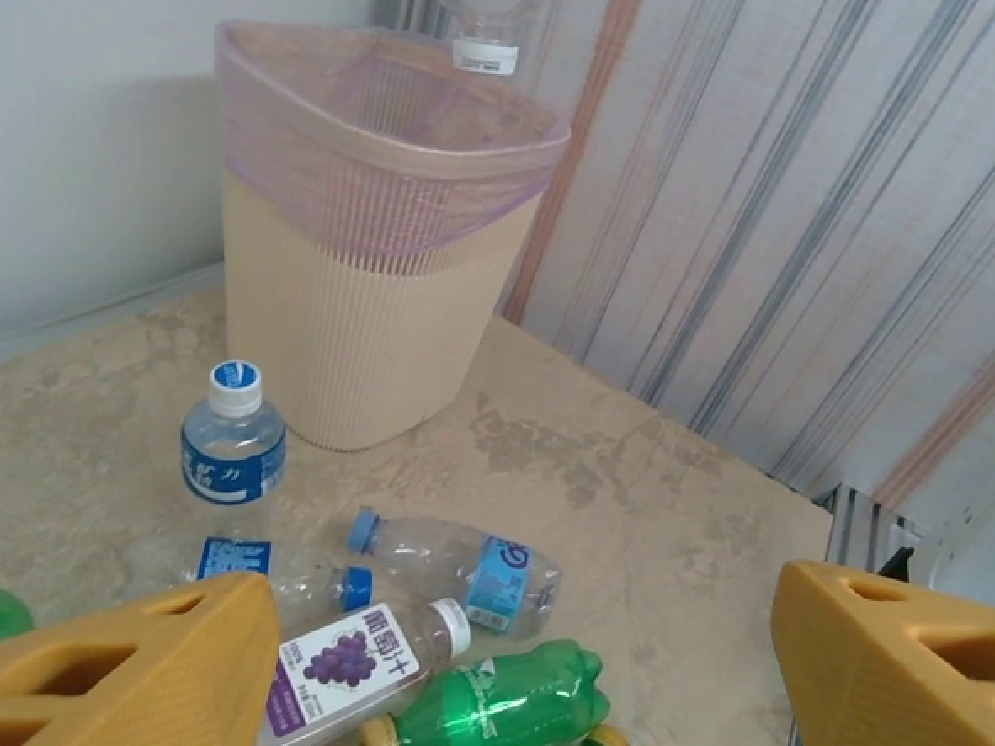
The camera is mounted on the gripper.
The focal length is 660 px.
Suppose someone rolled the blue-capped bottle at (234, 430) directly at the green bottle at (504, 708). Would it head toward the right or left of the photo?
A) left
B) right
B

Is this statement false or true: the blue-capped bottle at (234, 430) is not to the right of the green bottle at (504, 708)?
A) true
B) false
A

Suppose the photo is turned upside down. Does the green bottle at (504, 708) end up nearer the bottom than the blue-capped bottle at (234, 430)?
A) yes
B) no
B

Suppose a haze effect is added that grows stronger toward the top of the picture; which of the blue-capped bottle at (234, 430) or the green bottle at (504, 708) looks hazier?
A) the green bottle
B) the blue-capped bottle
B

